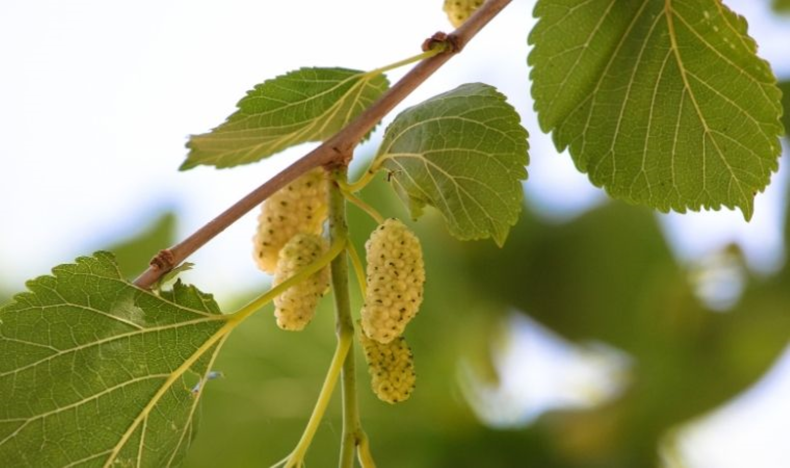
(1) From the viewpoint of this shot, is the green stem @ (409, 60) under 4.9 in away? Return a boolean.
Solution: false
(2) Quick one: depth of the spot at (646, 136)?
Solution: 11.1 in
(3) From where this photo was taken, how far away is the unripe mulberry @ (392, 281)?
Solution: 10.5 in
